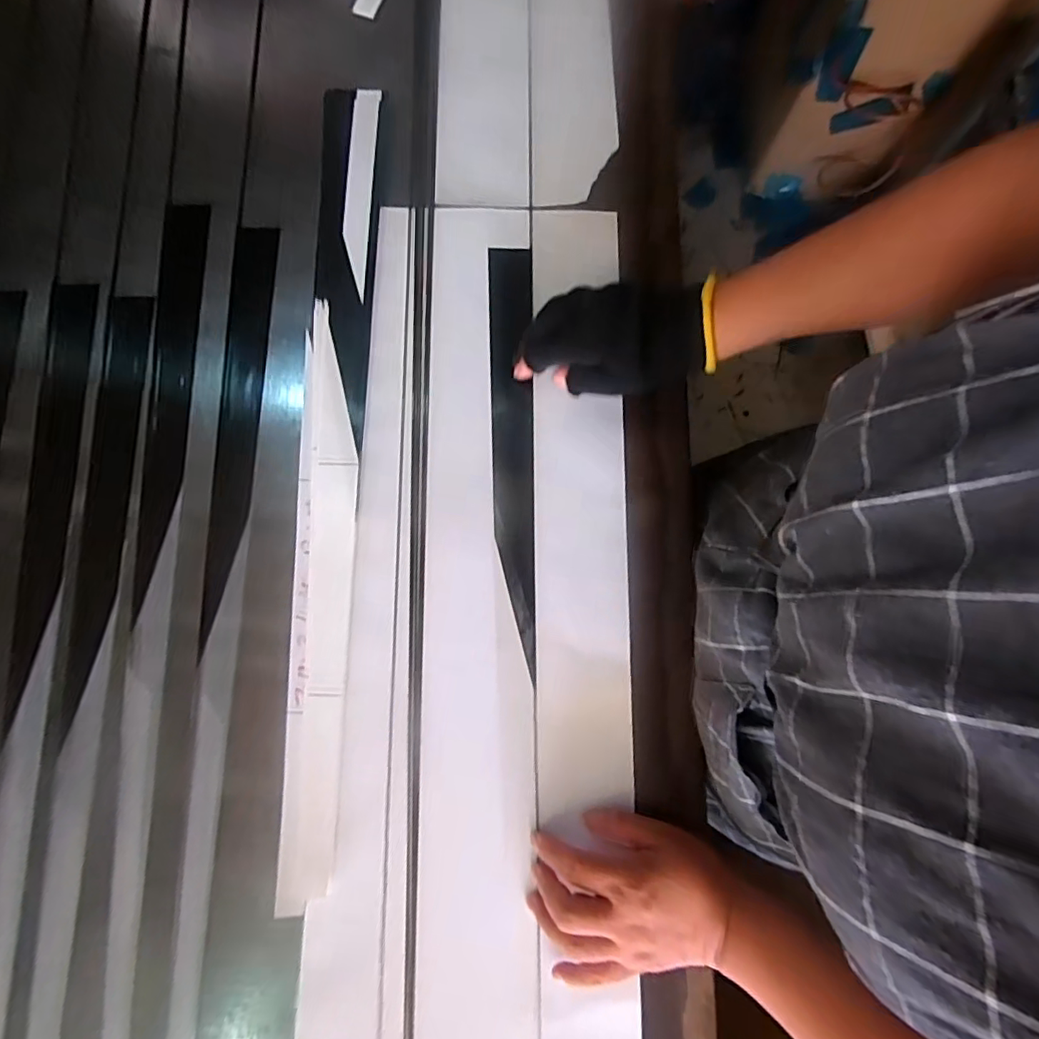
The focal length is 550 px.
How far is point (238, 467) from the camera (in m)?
0.462
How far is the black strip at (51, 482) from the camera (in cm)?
45.9
